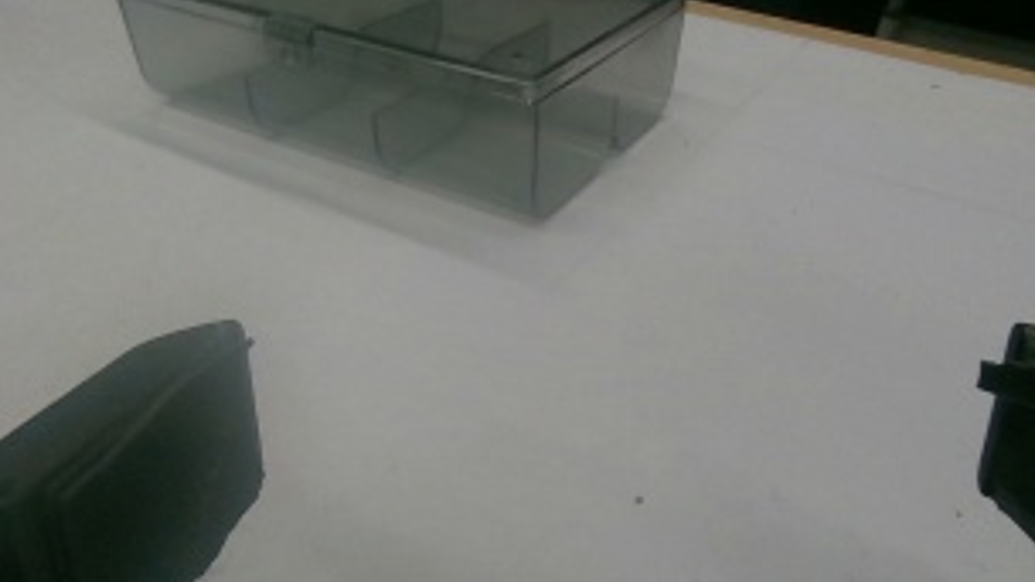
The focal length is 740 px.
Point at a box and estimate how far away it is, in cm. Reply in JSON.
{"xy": [400, 59], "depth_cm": 22.8}
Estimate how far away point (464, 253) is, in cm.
22.7
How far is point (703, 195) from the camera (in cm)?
26.6
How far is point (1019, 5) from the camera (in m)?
1.434
